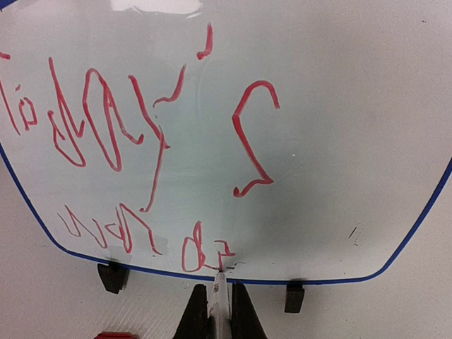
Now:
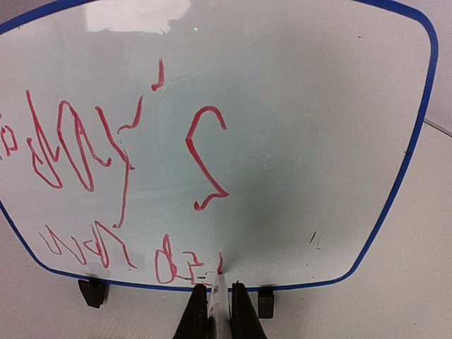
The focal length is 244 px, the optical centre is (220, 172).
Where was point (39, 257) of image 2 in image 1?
[56, 238]
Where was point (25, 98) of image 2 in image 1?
[47, 66]
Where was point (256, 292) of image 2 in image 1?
[284, 286]
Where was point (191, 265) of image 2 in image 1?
[221, 255]
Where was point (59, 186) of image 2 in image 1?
[82, 164]
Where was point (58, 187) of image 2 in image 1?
[80, 165]
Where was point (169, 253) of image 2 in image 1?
[198, 241]
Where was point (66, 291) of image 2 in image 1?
[84, 274]
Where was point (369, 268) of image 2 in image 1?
[397, 267]
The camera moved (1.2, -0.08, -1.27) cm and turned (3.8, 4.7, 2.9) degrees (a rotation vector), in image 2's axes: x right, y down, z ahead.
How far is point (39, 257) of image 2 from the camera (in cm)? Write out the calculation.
Same point in image 1: (56, 238)
Lens distortion: too large to triangulate
Depth ≈ 17.9 cm
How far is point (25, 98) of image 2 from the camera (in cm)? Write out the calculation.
Same point in image 1: (47, 66)
Lens distortion: too large to triangulate
Depth ≈ 9.9 cm
